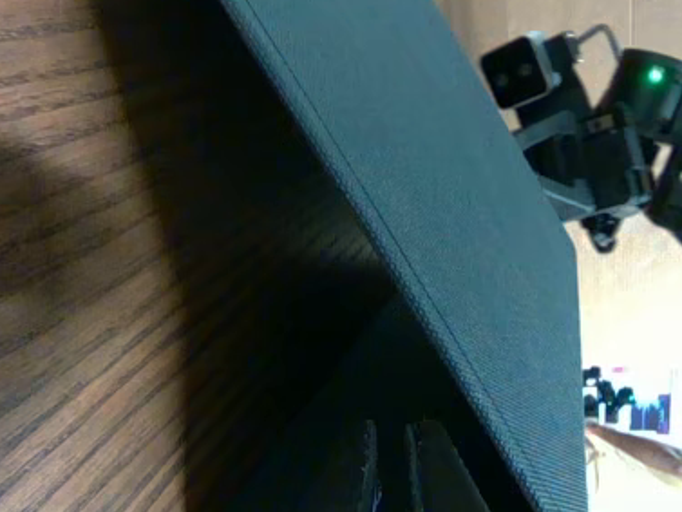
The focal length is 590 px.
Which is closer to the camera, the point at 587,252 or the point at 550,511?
the point at 550,511

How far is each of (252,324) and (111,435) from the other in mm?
52

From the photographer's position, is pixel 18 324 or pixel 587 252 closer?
pixel 18 324

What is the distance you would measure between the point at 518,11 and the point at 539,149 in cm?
56.0

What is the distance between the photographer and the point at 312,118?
0.095 metres

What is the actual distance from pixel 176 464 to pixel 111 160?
0.064m

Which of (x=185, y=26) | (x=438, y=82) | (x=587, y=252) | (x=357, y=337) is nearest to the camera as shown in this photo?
(x=185, y=26)

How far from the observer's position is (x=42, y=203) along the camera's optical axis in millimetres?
98

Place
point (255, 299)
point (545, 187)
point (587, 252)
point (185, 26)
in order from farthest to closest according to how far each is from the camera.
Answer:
point (587, 252) → point (545, 187) → point (255, 299) → point (185, 26)

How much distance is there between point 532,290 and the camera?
0.159 metres

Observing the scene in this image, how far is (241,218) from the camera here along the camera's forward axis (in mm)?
153

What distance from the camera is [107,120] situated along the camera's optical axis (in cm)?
11.0

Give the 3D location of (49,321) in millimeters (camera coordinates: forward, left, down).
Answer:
(99, 46, 10)

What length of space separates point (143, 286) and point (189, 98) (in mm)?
43

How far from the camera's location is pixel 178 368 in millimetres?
129

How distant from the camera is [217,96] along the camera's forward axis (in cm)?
14.3

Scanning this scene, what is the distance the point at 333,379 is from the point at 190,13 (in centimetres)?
11.9

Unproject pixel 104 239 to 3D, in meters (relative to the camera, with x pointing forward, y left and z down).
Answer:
(0.110, 0.042, -0.003)

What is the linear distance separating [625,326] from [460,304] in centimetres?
96.2

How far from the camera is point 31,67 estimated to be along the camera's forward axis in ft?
0.314

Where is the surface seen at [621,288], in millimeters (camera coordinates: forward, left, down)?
(925, -460, 54)

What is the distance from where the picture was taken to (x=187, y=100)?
13.3 centimetres

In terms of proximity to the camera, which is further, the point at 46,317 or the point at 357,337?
the point at 357,337
